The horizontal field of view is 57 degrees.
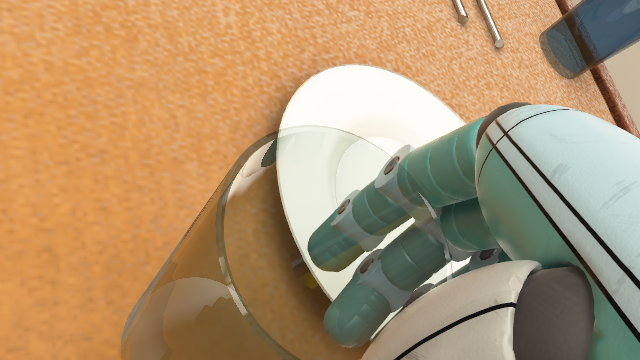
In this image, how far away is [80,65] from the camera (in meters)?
0.284

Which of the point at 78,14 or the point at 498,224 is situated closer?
the point at 498,224

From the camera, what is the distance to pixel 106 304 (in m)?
0.241

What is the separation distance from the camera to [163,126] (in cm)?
29.6

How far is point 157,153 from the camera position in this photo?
28.7cm

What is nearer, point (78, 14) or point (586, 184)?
point (586, 184)

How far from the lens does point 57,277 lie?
9.25 inches

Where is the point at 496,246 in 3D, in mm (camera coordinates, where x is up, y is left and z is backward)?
(-21, -55, -183)

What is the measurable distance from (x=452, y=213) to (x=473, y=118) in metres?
0.299

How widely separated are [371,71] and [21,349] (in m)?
0.263

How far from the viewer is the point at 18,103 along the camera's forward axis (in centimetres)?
25.8

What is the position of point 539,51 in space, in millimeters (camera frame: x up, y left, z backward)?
(133, -227, -606)

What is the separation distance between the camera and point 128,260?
0.837 ft

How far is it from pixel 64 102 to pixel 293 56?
0.154 metres

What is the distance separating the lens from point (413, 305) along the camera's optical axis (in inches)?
3.96

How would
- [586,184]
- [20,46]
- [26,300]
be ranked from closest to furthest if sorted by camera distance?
[586,184], [26,300], [20,46]

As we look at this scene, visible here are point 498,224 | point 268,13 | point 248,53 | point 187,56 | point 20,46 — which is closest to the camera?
point 498,224

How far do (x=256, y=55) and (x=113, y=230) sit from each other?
0.151 m

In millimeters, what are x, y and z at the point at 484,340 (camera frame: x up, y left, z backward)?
(-23, -24, -85)

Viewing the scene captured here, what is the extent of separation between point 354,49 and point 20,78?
229 millimetres

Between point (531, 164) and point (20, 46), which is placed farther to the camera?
point (20, 46)

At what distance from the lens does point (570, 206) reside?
0.094 m

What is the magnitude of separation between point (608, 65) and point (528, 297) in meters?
0.889
